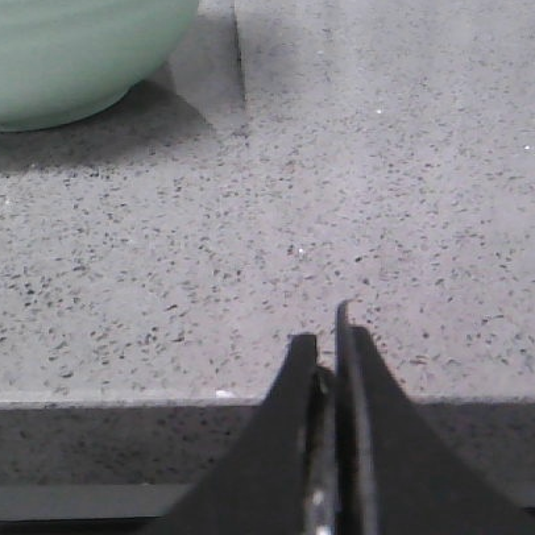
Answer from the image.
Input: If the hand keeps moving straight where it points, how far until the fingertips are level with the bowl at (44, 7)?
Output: 13.8 centimeters
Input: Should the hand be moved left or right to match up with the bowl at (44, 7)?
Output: Left
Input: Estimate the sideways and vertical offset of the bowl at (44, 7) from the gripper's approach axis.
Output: Left: 10.0 centimeters, then up: 5.5 centimeters
